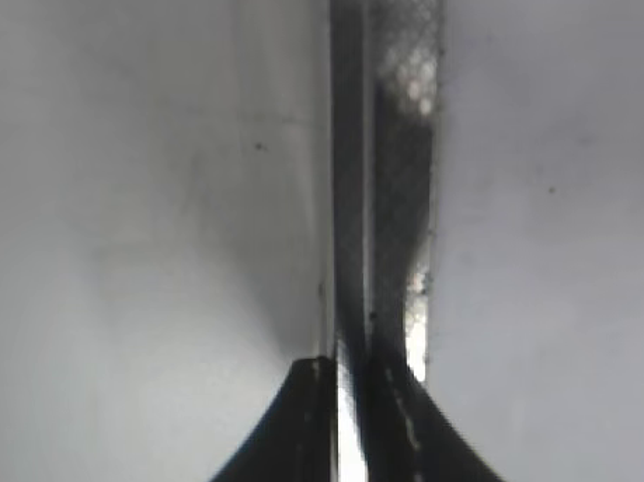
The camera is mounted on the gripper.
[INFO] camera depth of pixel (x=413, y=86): 103 millimeters
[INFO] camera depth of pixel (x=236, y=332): 123 millimeters
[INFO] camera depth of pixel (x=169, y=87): 104 millimeters
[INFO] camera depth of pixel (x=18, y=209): 111 millimeters
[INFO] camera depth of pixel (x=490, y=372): 125 millimeters
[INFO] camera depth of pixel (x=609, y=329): 122 millimeters
